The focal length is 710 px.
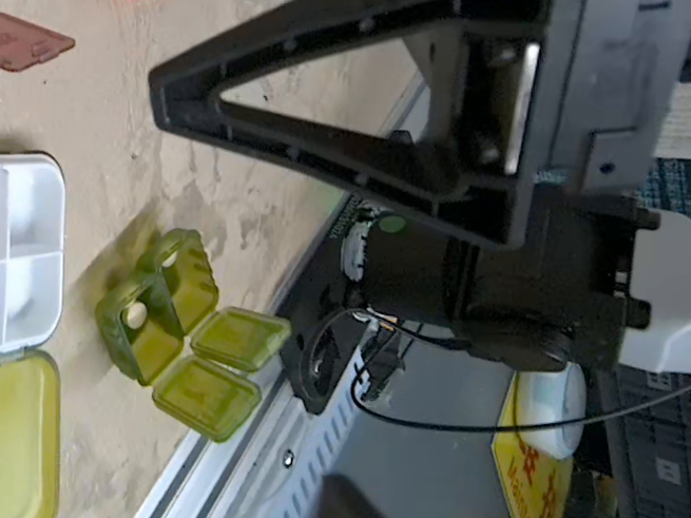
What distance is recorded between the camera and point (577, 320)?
428mm

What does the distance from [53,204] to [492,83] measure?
15.6 centimetres

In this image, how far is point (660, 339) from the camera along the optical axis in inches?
16.58

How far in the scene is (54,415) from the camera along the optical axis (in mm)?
268

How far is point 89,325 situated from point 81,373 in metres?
0.019

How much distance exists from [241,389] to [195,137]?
162 mm

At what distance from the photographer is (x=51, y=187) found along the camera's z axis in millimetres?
242

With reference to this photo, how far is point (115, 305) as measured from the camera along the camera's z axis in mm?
291

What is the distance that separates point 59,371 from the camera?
0.267 meters

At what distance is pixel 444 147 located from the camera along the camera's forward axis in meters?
0.175

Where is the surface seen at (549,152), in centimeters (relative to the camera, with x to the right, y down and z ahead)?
(3.8, -2.2, 16.6)

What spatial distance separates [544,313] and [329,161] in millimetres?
280

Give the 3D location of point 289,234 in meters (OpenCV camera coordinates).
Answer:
(-0.034, -0.013, 0.435)

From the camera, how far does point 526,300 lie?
434 millimetres

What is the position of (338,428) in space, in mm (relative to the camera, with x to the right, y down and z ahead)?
(-12, 100, 511)

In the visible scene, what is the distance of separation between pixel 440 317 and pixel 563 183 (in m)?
0.303

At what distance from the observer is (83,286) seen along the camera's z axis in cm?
28.7
